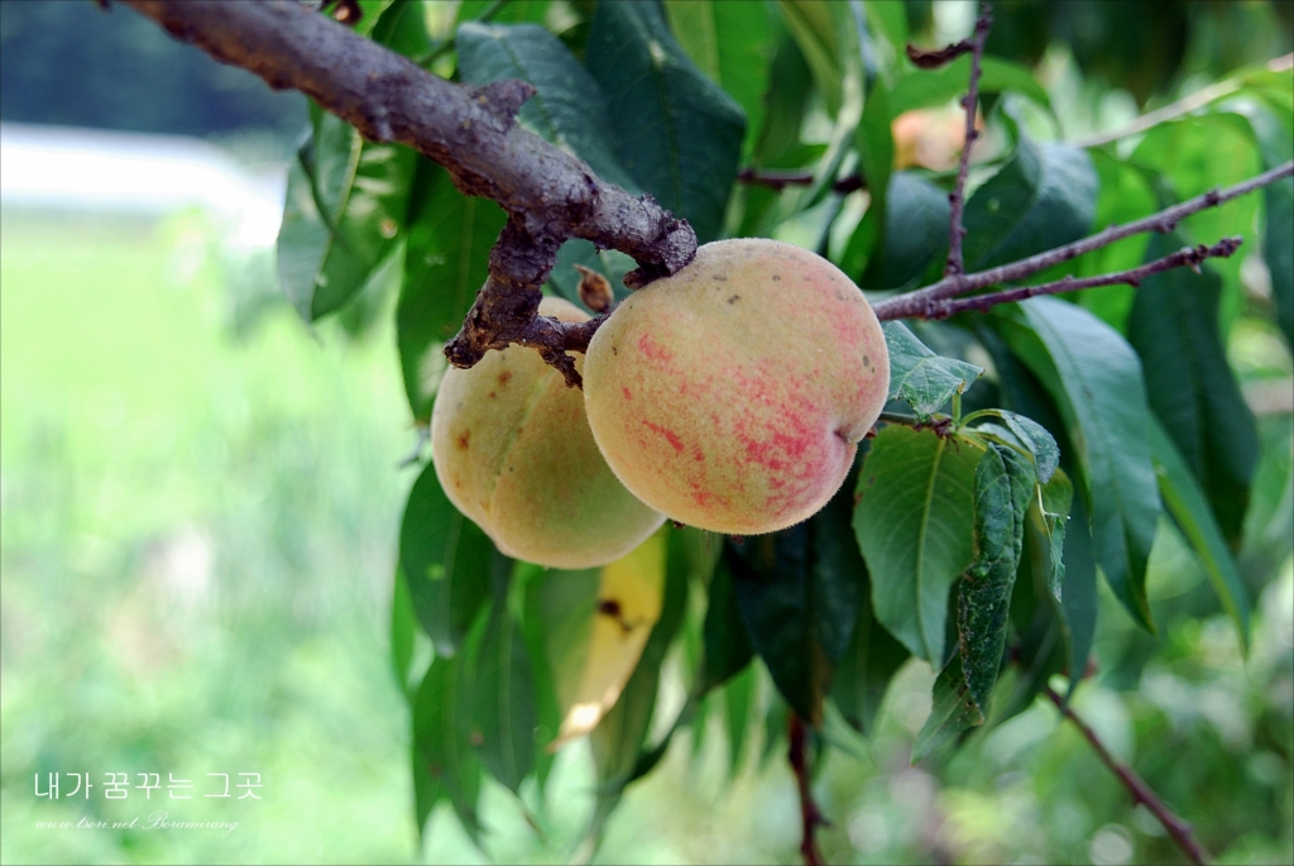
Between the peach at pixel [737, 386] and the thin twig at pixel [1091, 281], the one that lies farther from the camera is the thin twig.
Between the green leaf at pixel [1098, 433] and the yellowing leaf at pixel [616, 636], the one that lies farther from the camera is the yellowing leaf.
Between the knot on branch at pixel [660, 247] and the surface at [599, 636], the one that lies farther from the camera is the surface at [599, 636].
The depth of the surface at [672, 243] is 28.2 centimetres.
